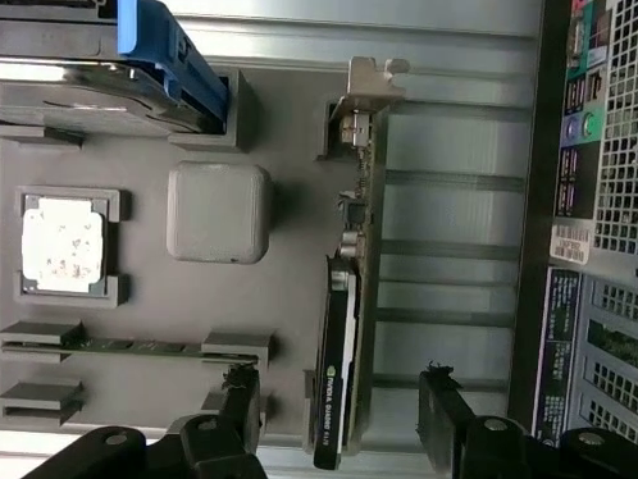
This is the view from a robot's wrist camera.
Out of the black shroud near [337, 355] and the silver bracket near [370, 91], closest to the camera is the silver bracket.
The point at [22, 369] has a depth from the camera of 290 mm.
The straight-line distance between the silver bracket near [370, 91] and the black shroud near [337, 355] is 113 mm.
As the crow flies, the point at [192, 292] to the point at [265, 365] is 60 mm.
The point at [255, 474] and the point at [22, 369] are 266 mm apart.
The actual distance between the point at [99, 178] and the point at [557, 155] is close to 253 mm.
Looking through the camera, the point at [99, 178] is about 282 mm away.
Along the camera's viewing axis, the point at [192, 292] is 290 mm out.
